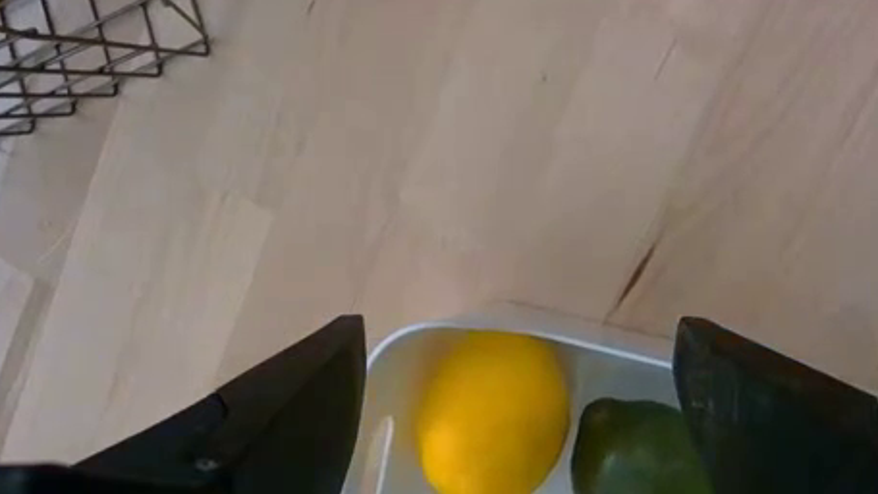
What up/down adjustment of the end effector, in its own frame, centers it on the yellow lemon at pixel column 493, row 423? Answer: 6.9 cm down relative to the gripper axis.
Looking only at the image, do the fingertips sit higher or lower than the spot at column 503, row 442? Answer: In the image, the fingertips appear higher than the spot at column 503, row 442.
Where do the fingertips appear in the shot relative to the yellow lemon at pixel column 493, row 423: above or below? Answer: In the shot, the fingertips are above the yellow lemon at pixel column 493, row 423.
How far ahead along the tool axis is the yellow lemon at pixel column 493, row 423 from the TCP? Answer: Around 6.9 cm forward.
